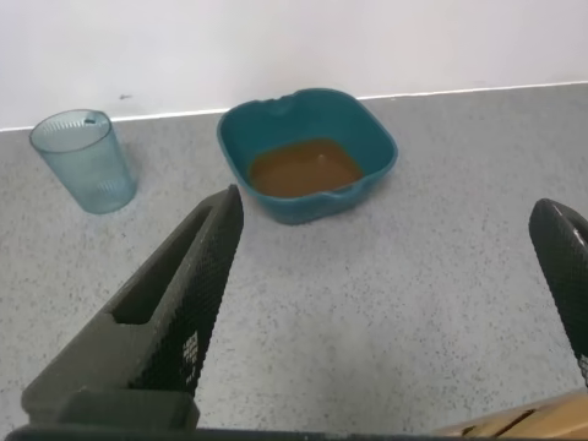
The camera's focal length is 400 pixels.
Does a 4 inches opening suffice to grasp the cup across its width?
Yes.
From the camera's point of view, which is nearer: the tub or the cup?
The cup.
